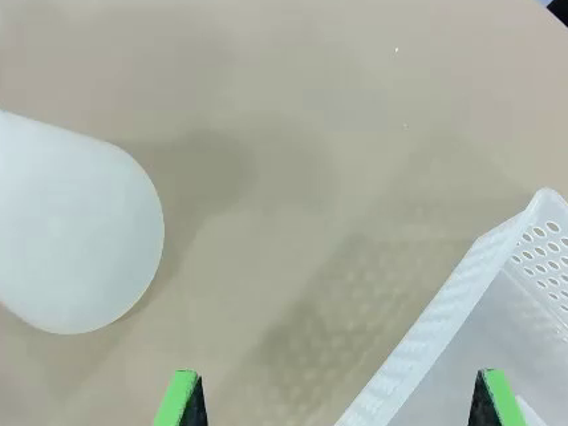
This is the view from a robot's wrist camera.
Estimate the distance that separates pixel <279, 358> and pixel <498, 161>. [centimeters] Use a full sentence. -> Measured in 3D, the distance from pixel <279, 358> to pixel <498, 161> is 18.3 cm.
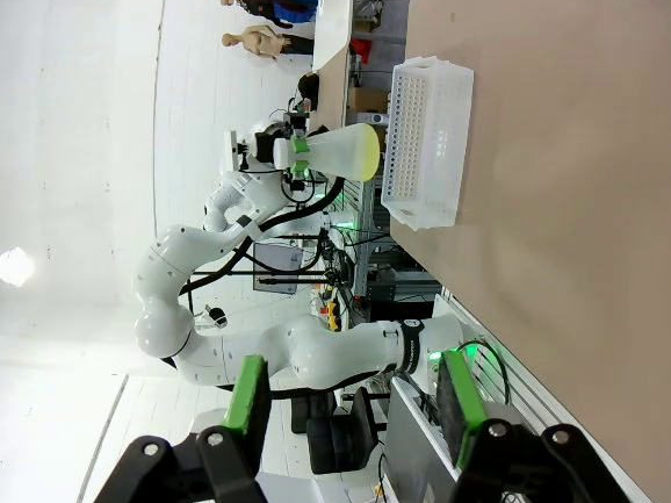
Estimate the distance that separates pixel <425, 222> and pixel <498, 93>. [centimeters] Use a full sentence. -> Measured in 3D, the distance from pixel <425, 222> to pixel <498, 93> is 24.0 cm.
